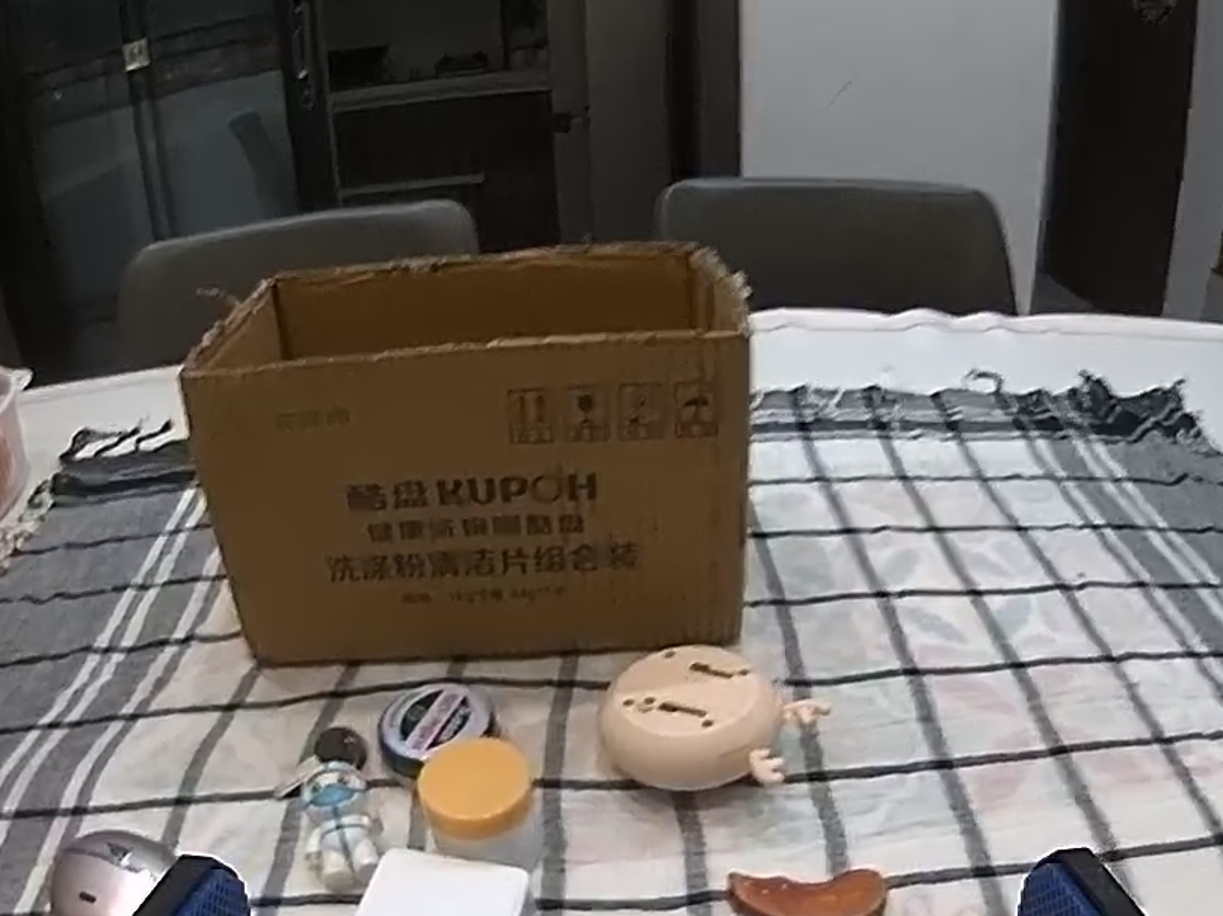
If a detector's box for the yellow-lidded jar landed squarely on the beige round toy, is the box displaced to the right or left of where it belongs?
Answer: right
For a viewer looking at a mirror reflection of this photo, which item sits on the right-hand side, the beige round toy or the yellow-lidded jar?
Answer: the yellow-lidded jar
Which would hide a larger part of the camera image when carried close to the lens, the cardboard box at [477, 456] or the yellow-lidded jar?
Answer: the cardboard box
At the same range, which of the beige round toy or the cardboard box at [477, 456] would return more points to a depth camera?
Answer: the cardboard box
